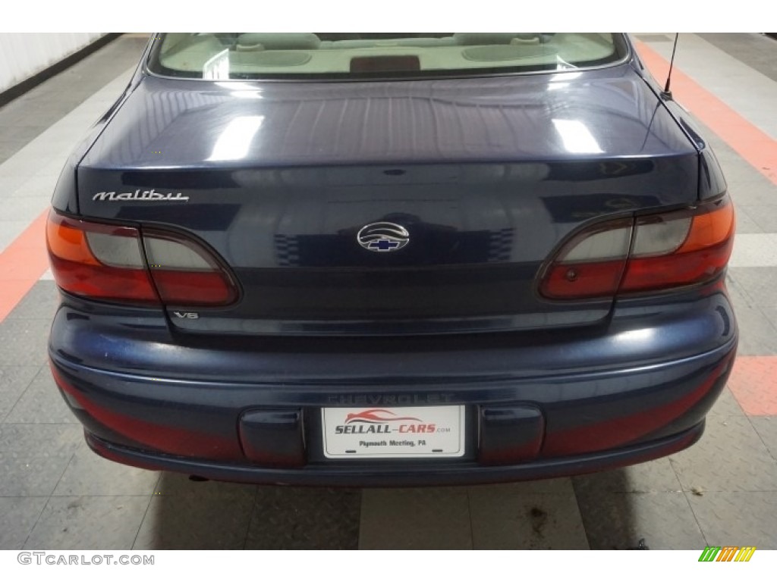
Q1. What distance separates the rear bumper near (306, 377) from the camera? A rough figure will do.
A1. 94 inches

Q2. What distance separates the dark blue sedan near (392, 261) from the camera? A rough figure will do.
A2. 92 inches

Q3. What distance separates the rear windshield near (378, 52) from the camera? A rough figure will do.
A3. 119 inches

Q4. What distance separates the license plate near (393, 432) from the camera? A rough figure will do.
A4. 97 inches

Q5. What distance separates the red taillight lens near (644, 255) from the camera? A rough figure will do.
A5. 95 inches

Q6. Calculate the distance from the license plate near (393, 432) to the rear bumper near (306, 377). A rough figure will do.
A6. 10 inches

